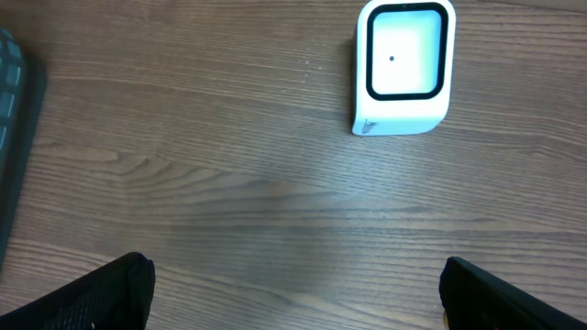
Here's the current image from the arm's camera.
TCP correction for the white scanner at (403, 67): right 101mm, then up 33mm
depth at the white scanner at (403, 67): 275mm
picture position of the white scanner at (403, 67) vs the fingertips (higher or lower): higher
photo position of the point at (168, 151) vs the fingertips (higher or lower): higher
